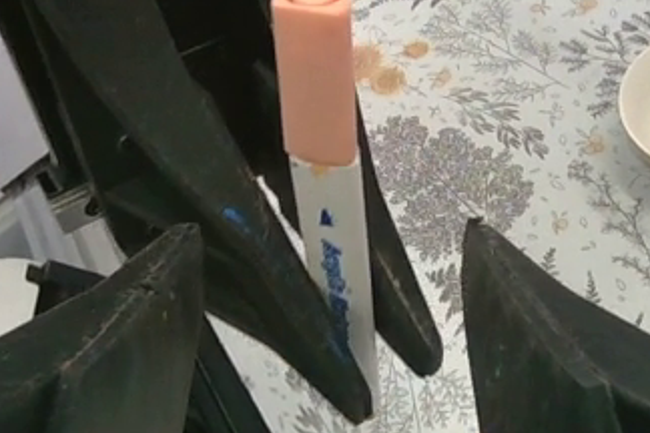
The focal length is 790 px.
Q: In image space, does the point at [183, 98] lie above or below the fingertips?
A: above
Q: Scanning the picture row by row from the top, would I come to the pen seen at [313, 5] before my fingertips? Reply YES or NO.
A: YES
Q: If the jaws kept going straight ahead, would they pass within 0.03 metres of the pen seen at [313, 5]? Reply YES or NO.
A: NO
